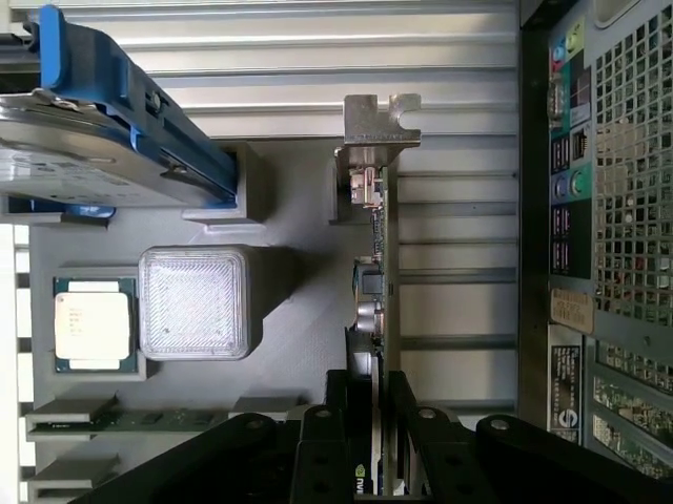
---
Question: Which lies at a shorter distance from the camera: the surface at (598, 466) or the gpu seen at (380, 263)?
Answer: The surface at (598, 466).

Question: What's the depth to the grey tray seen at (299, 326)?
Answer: 240 mm.

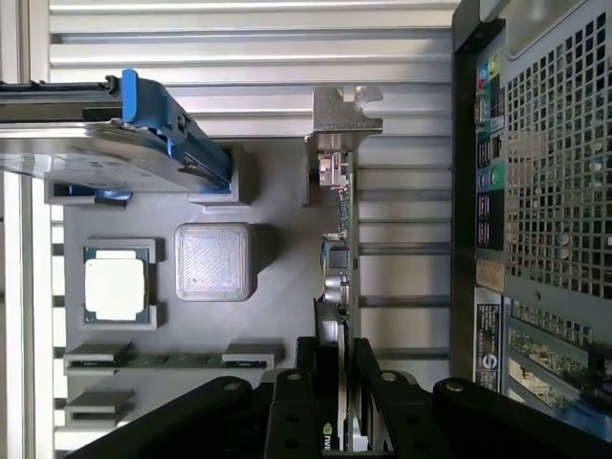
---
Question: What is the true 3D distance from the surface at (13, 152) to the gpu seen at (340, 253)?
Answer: 140 mm.

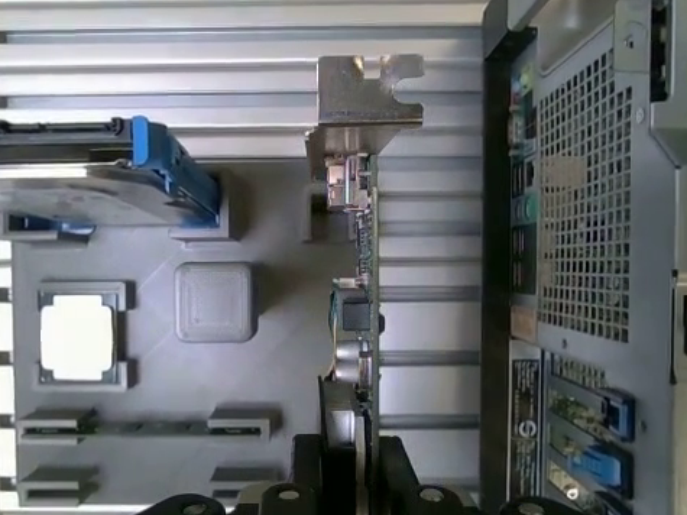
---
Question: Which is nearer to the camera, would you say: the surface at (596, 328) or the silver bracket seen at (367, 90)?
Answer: The silver bracket seen at (367, 90).

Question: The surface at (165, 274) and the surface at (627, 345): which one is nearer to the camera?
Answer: The surface at (627, 345).

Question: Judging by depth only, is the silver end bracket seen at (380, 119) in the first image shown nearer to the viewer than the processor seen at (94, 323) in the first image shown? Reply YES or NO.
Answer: YES.

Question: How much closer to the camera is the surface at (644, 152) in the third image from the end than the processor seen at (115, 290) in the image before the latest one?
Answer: 110 mm.

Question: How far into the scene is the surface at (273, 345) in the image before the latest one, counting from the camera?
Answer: 276 mm.

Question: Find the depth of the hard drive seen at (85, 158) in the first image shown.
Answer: 128 mm.

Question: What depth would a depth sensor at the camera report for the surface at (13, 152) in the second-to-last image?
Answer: 148 mm.

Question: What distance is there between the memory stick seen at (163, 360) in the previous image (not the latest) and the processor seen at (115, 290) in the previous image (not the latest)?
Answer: 60 mm.

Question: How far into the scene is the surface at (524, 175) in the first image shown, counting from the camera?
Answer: 221 mm.

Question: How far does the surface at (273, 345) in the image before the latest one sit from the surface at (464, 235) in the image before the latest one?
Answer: 155 mm.

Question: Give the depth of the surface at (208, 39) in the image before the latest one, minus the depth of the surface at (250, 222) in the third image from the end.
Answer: 56 mm.

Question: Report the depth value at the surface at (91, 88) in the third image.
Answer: 344 mm.

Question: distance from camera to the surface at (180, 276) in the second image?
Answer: 138 mm.

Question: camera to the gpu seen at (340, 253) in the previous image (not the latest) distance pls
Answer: 172 mm.

